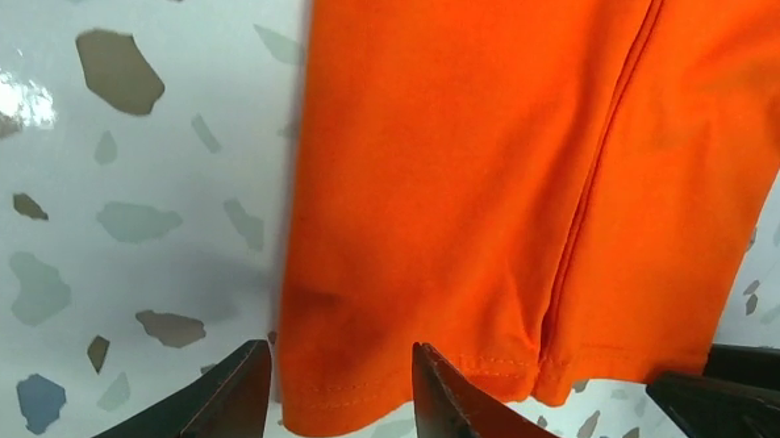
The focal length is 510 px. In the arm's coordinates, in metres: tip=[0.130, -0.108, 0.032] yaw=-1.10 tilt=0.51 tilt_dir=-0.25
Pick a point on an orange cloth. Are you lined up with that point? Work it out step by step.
Orange cloth: pixel (538, 161)
Where the gripper would land: (319, 315)
Error right in the image ≈ 0.079 m
Error up in the image ≈ 0.044 m
Image right, in the arm's axes = (cos(yaw), sin(yaw)) = (cos(-1.10), sin(-1.10)) = (0.454, -0.891)
Image up, in the arm's axes = (-sin(yaw), cos(yaw)) = (0.891, 0.454)
Move = error right × image right + error up × image up = 0.079 × (0.454, -0.891) + 0.044 × (0.891, 0.454) = (0.075, -0.050) m
Target = tip + move = (0.130, -0.108) + (0.075, -0.050) = (0.205, -0.158) m
Length of the move = √(0.075² + (-0.050)²) = 0.090 m
Lined up (within 0.02 m)? 0.090 ≥ 0.02, so no
